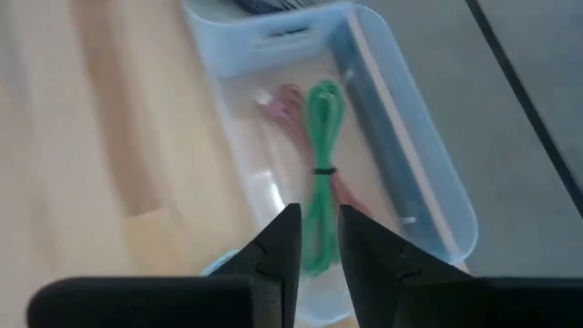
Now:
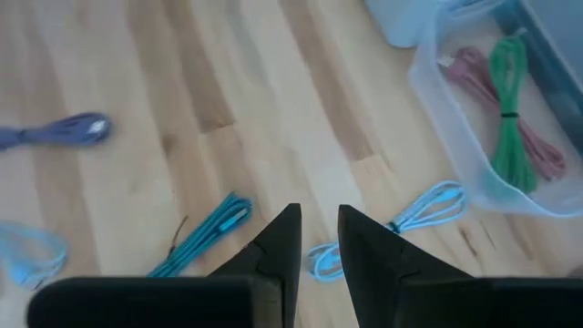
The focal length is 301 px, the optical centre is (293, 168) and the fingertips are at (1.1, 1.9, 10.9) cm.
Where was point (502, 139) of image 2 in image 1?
[313, 198]
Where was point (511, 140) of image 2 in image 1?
[322, 201]
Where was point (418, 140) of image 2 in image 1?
[219, 192]
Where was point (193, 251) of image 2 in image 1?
out of view
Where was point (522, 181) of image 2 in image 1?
[323, 261]
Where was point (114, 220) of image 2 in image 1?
out of view
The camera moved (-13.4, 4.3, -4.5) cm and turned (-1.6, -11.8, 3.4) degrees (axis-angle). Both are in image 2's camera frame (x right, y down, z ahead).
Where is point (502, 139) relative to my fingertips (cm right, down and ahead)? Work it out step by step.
In image 1: (313, 198)
Lens distortion: small
With the camera's turn undone = (313, 198) rotated by (1.6, 11.8, -3.4) degrees = (378, 187)
Disparity in x = 378 - 502 = -124 px
Pixels from centre = 378 - 293 = 85 px
Depth = (focal length * move right - pixels from centre * move ahead) / disparity = (301 * (-13.4) - 85 * (-4.5)) / (-124) = (-4033.4 - (-382.5)) / (-124) = -3650.9 / (-124) = 29.4 cm
Right of the camera ~ 20.6 cm
Down from the camera ~ -2.9 cm
From the fingertips = (right, down, depth) - fingertips = (20.6, -2.9, 29.4) - (1.1, 1.9, 10.9) = (19.5, -4.8, 18.5) cm
If I closed now, would that point be between the fingertips? no
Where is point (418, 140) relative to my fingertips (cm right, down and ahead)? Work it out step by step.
In image 1: (219, 192)
Lens distortion: small
With the camera's turn undone = (219, 192) rotated by (1.6, 11.8, -3.4) degrees = (284, 185)
Disparity in x = 284 - 418 = -134 px
Pixels from centre = 284 - 293 = -9 px
Depth = (focal length * move right - pixels from centre * move ahead) / disparity = (301 * (-13.4) - (-9) * (-4.5)) / (-134) = (-4033.4 - 40.5) / (-134) = -4073.9 / (-134) = 30.4 cm
Right of the camera = (x - centre x) * depth / focal length = (418 - 293) * 30.4 / 301 = 12.6 cm
Down from the camera = (y - centre y) * depth / focal length = (140 - 168) * 30.4 / 301 = -2.8 cm
From the fingertips = (right, down, depth) - fingertips = (12.6, -2.8, 30.4) - (1.1, 1.9, 10.9) = (11.5, -4.7, 19.5) cm
If I closed now, would that point be between the fingertips? no
